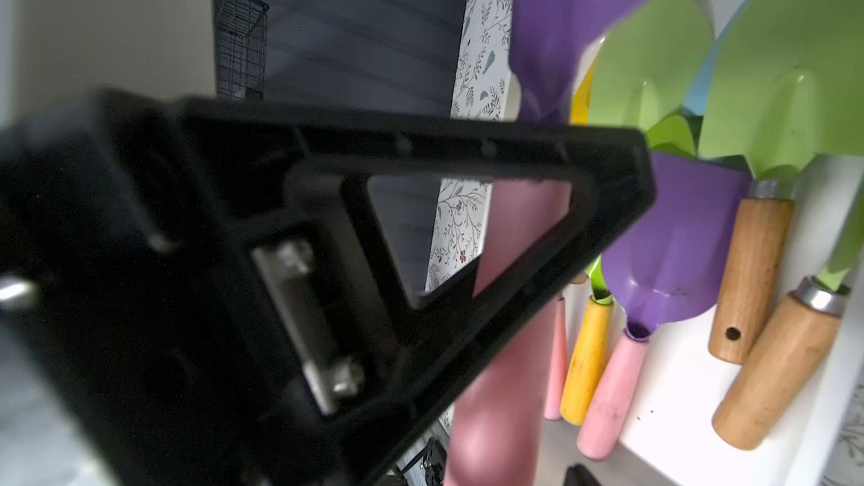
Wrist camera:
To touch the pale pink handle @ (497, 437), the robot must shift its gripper 6 mm right, 24 mm up and 6 mm back.
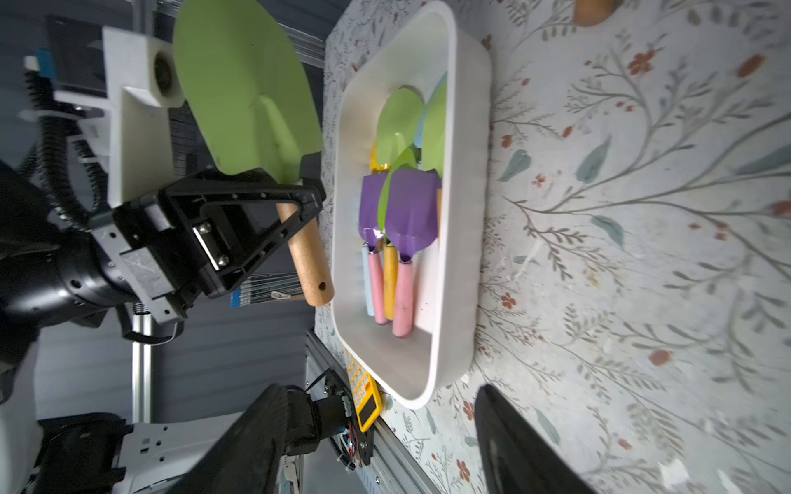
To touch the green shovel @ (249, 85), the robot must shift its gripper 78 mm left, 92 mm up and 116 mm forward.
